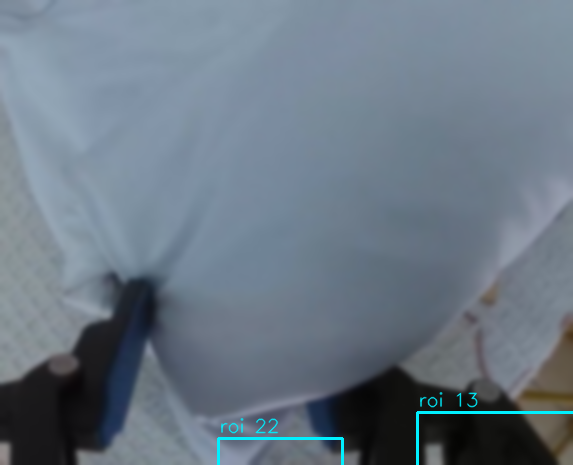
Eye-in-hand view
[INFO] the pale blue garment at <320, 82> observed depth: 10.6 centimetres
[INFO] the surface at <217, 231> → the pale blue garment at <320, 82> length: 5.0 centimetres
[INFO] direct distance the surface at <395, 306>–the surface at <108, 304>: 8.4 centimetres
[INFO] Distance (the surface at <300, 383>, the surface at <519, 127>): 8.9 centimetres
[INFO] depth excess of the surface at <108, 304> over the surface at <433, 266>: 2.3 centimetres
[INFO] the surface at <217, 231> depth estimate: 10.6 centimetres
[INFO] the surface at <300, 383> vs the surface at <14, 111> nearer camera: the surface at <300, 383>
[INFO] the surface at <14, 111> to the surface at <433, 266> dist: 15.4 centimetres
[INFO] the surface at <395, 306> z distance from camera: 9.0 centimetres
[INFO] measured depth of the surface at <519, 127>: 9.6 centimetres
